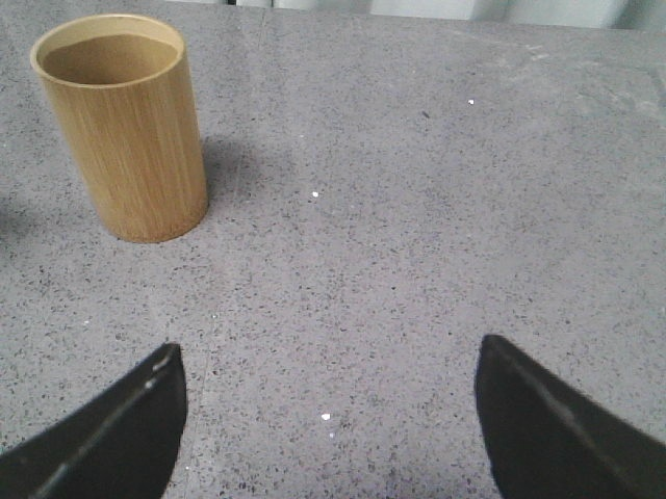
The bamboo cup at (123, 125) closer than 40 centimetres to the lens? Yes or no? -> yes
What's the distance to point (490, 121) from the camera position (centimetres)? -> It's about 48.7 centimetres away.
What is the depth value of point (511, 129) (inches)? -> Around 18.9 inches.
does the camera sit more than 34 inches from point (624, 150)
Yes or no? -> no
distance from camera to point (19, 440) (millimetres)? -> Depth: 272 millimetres.
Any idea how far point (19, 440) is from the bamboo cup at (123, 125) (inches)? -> Roughly 6.9 inches in a straight line.
